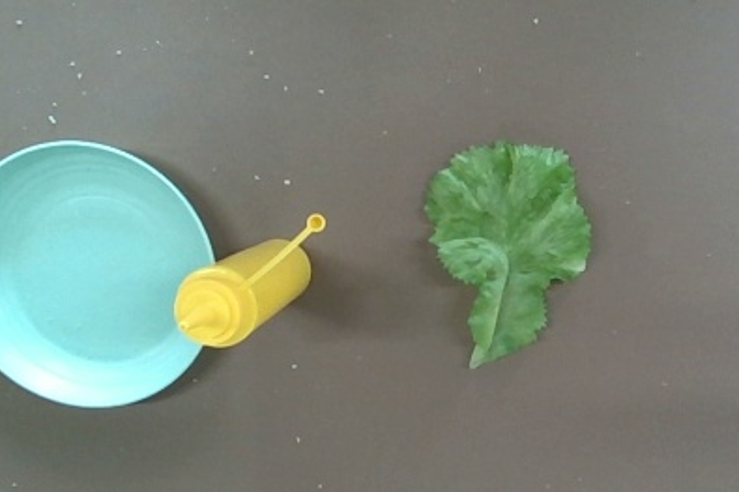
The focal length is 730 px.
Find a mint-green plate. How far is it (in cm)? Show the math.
Location: (75, 242)
Opposite edges: (59, 401), (96, 145)
Size in pixels = √((96 - 59)² + (401 - 145)²) = 259 px
Real size ≈ 19.5 cm
Distance from the camera = focal length × real size / size in pixels = 730 × 19.5 / 259 = 55.0 cm
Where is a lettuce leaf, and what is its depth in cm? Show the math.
Location: (511, 236)
Opposite edges: (483, 146), (540, 328)
Size in pixels = √((540 - 483)² + (328 - 146)²) = 191 px
Real size ≈ 14.1 cm
Distance from the camera = focal length × real size / size in pixels = 730 × 14.1 / 191 = 53.9 cm
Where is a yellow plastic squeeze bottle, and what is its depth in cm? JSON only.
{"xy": [225, 302], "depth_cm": 39.8}
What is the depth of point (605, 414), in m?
0.57
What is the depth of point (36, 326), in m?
0.55
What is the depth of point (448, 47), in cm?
52.1
